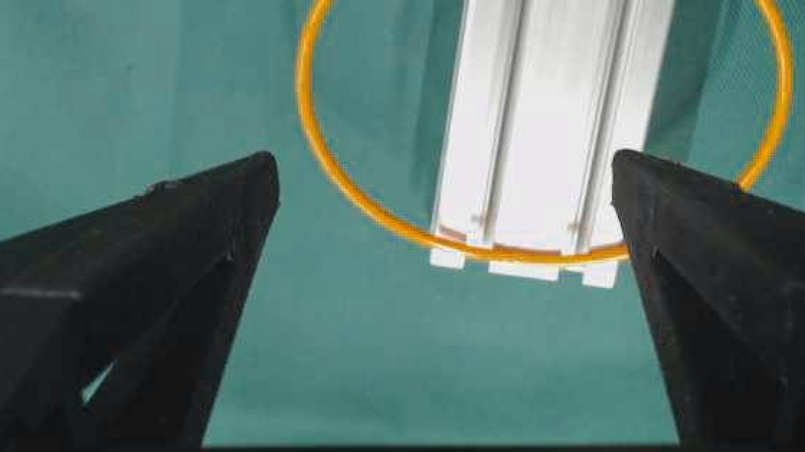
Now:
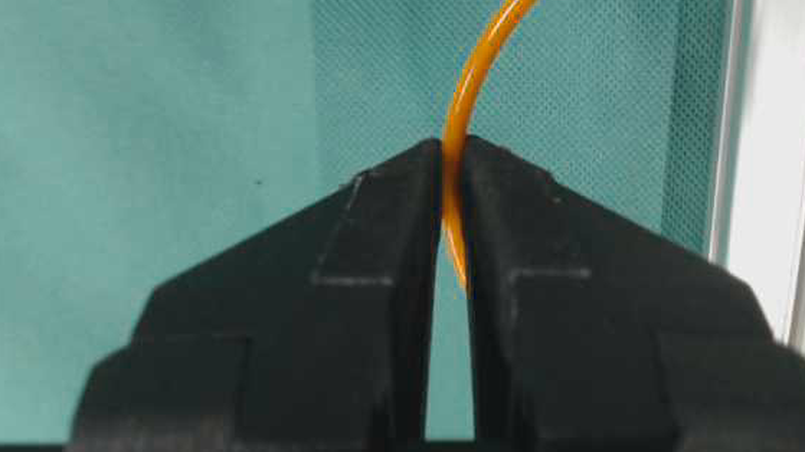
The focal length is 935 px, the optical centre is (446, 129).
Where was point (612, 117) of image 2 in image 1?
[390, 47]
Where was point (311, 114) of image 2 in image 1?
[177, 20]
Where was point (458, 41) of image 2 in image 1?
out of view
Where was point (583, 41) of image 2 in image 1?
out of view
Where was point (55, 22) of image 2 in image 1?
out of view
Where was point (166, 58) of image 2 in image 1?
out of view
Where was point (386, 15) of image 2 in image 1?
out of view
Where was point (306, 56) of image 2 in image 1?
out of view
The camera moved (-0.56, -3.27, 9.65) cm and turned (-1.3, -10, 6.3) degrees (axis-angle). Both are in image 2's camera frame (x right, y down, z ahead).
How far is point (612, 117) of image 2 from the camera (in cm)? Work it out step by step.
Match in image 1: (390, 47)
Lens distortion: small
Without the rotation = (390, 47) rotated by (1.3, 10, -6.3) degrees = (544, 23)
Shift in y = 23 - 117 = -94 px
Pixels from centre = 23 - 129 = -106 px
Depth = (focal length · move down - pixels from centre · move ahead) / shift = (935 · (-3.27) - (-106) · 9.65) / (-94) = (-3057.45 - (-1022.9)) / (-94) = -2034.55 / (-94) = 21.6 cm
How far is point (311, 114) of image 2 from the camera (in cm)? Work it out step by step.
Match in image 1: (177, 20)
Lens distortion: small
Without the rotation = (177, 20) rotated by (1.3, 10, -6.3) degrees = (335, 23)
Shift in y = 23 - 114 = -91 px
Pixels from centre = 23 - 129 = -106 px
Depth = (focal length · move down - pixels from centre · move ahead) / shift = (935 · (-3.27) - (-106) · 9.65) / (-91) = (-3057.45 - (-1022.9)) / (-91) = -2034.55 / (-91) = 22.4 cm
